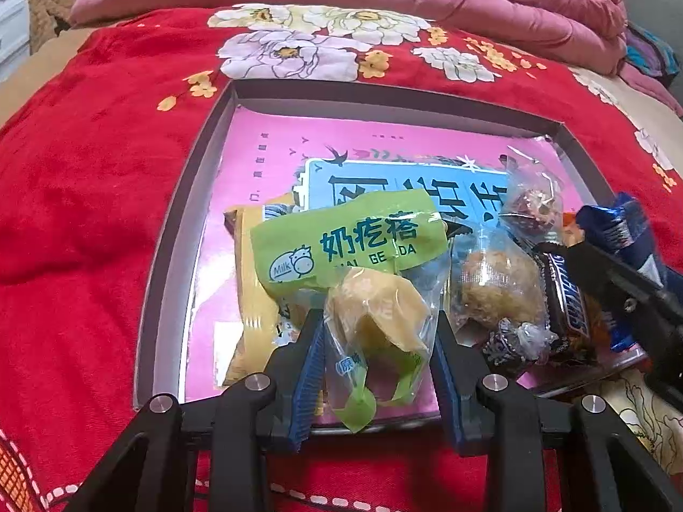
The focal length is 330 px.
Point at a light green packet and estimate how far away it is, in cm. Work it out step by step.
Pixel: (385, 231)
Edges: (254, 262), (441, 219)
Size in pixels = √((441 − 254)² + (262 − 219)²) = 192 px
Actual size ≈ 7.6 cm
Depth = focal length × actual size / size in pixels = 330 × 7.6 / 192 = 13.1 cm
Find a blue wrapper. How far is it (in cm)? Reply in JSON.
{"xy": [621, 231], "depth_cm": 11.0}
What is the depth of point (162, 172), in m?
0.178
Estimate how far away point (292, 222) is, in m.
0.132
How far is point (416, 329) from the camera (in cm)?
10.3
